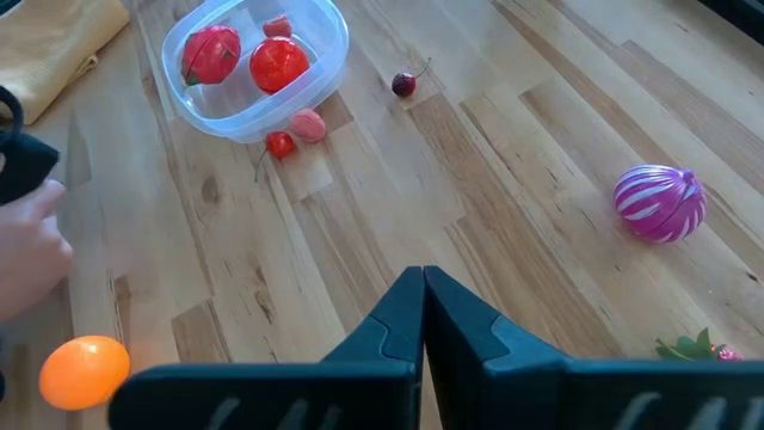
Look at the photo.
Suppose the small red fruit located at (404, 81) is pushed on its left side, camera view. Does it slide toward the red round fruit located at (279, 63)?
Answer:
no
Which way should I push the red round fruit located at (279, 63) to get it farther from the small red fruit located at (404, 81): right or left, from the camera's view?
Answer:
left
